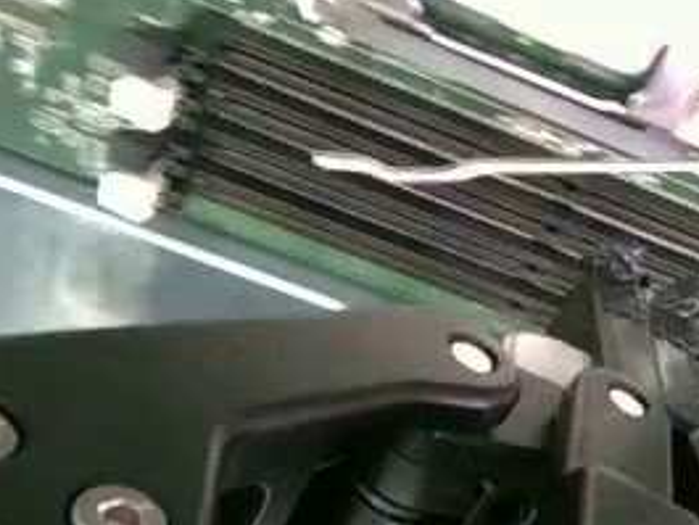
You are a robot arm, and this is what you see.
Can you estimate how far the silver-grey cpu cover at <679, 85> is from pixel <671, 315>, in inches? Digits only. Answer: 1.9
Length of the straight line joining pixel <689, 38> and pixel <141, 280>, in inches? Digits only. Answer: 4.5
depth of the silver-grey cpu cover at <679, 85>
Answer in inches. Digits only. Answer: 7.0
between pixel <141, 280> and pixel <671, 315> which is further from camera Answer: pixel <141, 280>
